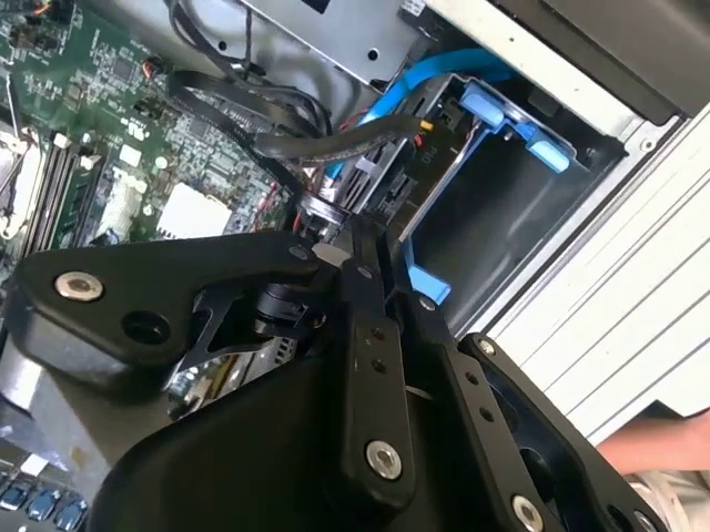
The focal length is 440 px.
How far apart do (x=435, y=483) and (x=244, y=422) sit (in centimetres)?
3.4

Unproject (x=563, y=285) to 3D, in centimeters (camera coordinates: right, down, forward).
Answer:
(17.2, 1.8, 35.8)

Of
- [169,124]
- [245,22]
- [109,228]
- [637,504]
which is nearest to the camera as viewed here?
[637,504]

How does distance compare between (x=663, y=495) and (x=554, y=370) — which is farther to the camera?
(x=663, y=495)

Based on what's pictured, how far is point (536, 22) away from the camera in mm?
138

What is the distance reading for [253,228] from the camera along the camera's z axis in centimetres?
33.6

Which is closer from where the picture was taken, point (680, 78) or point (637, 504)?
point (637, 504)

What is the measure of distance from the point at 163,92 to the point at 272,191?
0.098m

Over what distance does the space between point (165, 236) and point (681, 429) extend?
0.625m

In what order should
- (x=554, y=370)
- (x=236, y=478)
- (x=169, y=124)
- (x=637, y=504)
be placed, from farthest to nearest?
(x=554, y=370), (x=169, y=124), (x=637, y=504), (x=236, y=478)

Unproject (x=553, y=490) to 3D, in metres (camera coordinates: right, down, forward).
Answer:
(0.042, 0.048, 0.091)

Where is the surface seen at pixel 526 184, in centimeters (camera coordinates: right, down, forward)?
(8.7, -4.0, 22.0)

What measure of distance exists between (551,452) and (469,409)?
2.7 cm

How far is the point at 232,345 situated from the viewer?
104 millimetres

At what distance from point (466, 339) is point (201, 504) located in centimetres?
8.2

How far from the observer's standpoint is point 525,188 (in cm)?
21.8

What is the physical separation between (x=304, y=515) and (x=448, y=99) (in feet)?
0.493

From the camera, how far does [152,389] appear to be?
0.070 meters

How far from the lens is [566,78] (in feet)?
0.476

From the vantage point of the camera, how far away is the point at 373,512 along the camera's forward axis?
6.1 cm

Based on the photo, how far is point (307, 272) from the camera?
0.359 ft

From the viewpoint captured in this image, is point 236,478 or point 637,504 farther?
point 637,504

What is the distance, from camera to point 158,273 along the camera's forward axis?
0.269 feet
